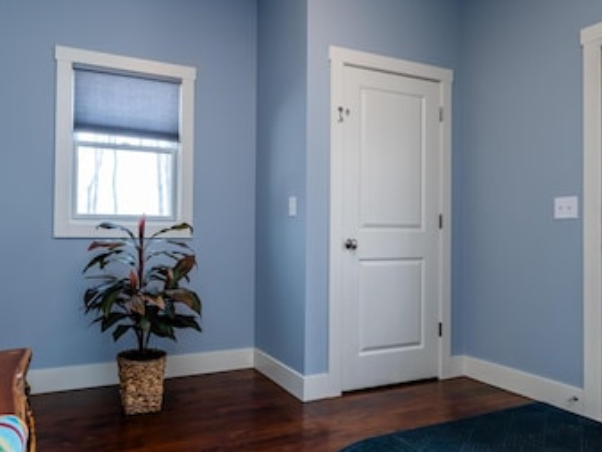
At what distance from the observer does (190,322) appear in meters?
2.51

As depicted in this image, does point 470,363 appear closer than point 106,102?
No

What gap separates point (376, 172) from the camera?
9.84 feet

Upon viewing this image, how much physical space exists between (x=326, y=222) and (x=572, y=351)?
1.52 m

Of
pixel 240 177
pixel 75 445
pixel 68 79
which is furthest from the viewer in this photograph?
pixel 240 177

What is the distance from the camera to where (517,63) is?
119 inches

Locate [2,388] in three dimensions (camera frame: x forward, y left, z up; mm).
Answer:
(1360, 982, -532)

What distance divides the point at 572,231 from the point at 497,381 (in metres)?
1.08

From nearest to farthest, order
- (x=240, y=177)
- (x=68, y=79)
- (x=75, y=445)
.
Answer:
(x=75, y=445)
(x=68, y=79)
(x=240, y=177)

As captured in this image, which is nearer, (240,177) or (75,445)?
(75,445)

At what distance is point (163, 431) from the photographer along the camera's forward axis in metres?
2.15

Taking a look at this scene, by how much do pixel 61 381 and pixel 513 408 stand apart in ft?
8.72

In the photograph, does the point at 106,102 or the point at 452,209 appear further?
the point at 452,209

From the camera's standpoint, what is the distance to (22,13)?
2.51 meters

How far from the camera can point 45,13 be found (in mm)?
2573

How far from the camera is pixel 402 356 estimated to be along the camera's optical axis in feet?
10.1

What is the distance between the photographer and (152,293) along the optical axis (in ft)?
7.96

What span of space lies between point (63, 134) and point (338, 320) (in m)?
2.05

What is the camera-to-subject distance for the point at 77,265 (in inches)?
105

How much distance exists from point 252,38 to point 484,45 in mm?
1605

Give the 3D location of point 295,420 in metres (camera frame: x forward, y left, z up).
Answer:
(2.38, 0.05, -1.02)

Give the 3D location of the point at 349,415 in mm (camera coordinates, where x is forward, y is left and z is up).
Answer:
(2504, -237, -1026)

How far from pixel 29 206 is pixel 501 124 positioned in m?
3.04
